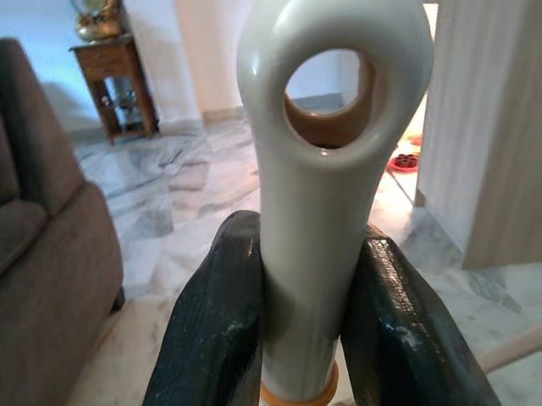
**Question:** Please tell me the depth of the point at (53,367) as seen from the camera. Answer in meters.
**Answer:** 0.780 meters

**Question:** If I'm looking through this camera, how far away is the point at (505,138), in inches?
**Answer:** 33.6 inches

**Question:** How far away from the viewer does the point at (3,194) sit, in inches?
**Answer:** 30.2 inches

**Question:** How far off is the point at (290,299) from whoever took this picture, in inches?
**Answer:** 2.7 inches

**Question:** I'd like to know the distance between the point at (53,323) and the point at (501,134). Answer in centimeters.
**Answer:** 115.8 centimeters

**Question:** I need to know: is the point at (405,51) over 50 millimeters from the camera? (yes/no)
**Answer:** yes

